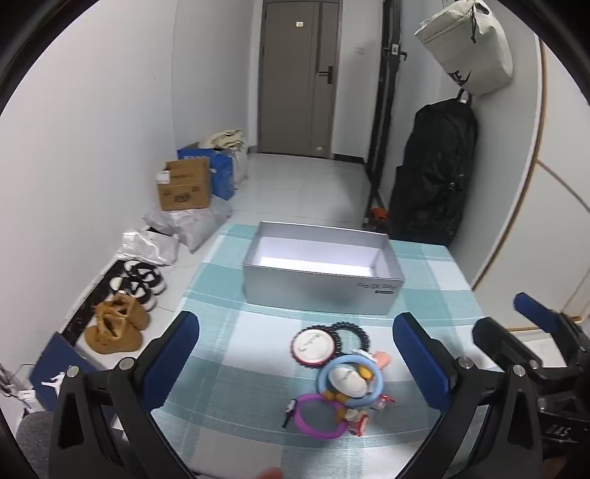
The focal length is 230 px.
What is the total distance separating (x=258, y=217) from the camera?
4.177ft

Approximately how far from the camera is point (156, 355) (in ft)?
0.216

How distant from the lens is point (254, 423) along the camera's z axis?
0.156 meters

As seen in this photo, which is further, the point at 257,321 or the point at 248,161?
the point at 248,161

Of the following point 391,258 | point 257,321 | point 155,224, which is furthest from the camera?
point 155,224

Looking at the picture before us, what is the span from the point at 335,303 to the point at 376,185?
972 mm

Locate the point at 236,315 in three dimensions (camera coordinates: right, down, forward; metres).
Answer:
(-0.068, 0.076, 0.256)

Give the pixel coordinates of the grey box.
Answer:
[320,270]

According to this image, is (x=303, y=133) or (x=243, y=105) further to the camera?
(x=303, y=133)

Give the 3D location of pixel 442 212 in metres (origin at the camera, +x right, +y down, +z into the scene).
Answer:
(0.370, -0.097, 0.477)

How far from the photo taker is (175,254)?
3.079 feet

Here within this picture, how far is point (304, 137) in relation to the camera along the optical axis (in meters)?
2.285

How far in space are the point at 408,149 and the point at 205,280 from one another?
620 millimetres

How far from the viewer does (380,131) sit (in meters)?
1.792

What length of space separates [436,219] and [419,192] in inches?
3.23

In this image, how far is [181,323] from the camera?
87 mm

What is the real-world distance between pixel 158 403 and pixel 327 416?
165mm

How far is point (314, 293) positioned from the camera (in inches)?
9.84
